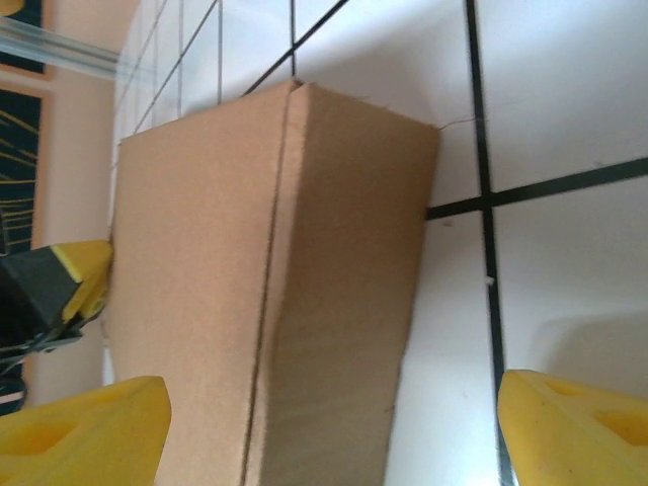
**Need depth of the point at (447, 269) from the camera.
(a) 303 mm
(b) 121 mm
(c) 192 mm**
b

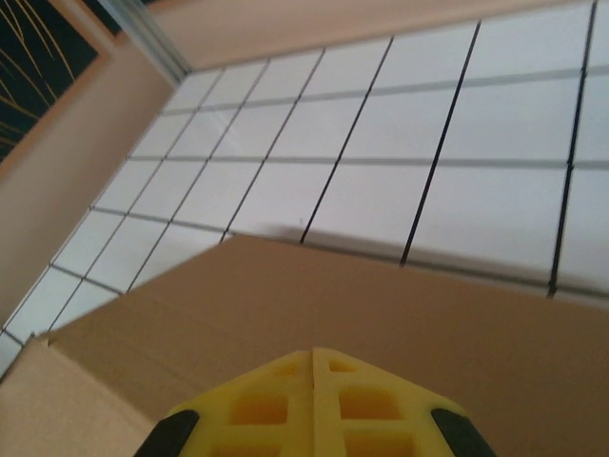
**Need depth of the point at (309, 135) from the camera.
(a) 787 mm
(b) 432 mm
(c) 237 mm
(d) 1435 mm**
b

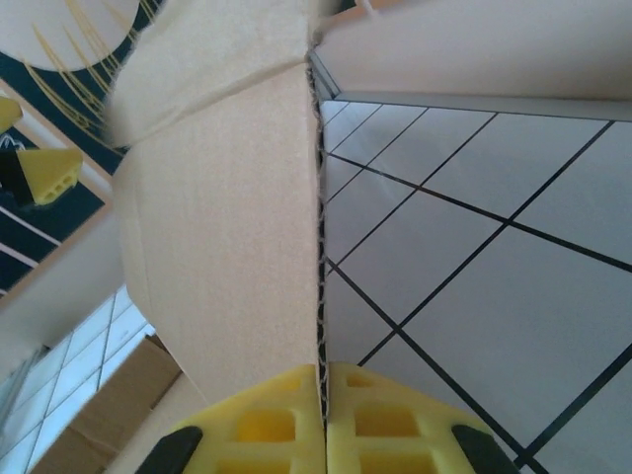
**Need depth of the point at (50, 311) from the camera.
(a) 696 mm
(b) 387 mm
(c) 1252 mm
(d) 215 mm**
a

